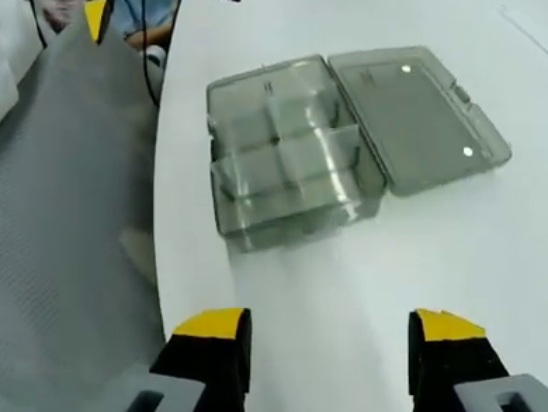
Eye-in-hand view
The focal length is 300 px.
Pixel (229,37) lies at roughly 38.9 centimeters from the camera.
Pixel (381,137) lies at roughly 22.1 centimeters from the camera.
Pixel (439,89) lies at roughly 23.6 centimeters from the camera.
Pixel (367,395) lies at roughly 16.4 centimeters from the camera.
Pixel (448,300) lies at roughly 17.8 centimeters from the camera.
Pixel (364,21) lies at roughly 34.8 centimeters from the camera.
